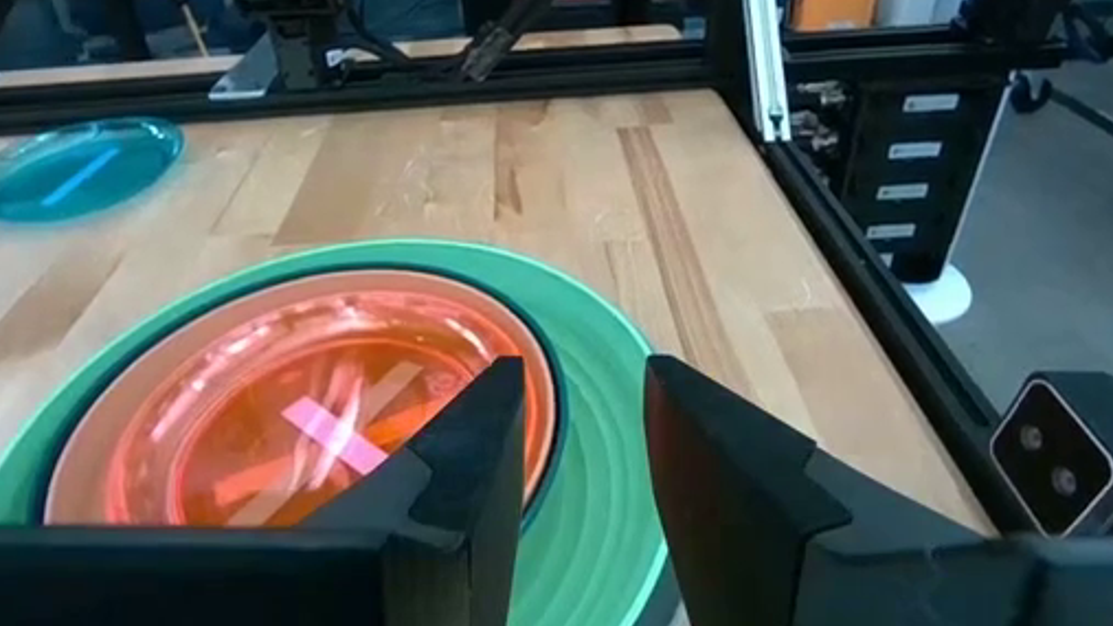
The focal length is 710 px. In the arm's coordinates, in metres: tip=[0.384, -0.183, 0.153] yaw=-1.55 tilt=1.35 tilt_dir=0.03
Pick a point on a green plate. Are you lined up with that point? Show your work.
Green plate: pixel (589, 567)
Going straight down, the gripper lands: below the picture
Offset right in the picture: about 0.009 m
Offset up in the picture: about 0.057 m
Picture right, in the arm's axes = (cos(yaw), sin(yaw)) = (cos(-1.55), sin(-1.55)) = (0.021, -1.000)
Picture up, in the arm's axes = (-sin(yaw), cos(yaw)) = (1.000, 0.021)
Move = offset right * picture right + offset up * picture up = 0.009 * (0.021, -1.000) + 0.057 * (1.000, 0.021) = (0.057, -0.008) m
Goal = tip + move = (0.384, -0.183) + (0.057, -0.008) = (0.441, -0.191) m
Distance to move = sqrt(0.057^2 + (-0.008)^2) = 0.058 m
Lined up (within 0.02 m)? 0.058 >= 0.02, so no
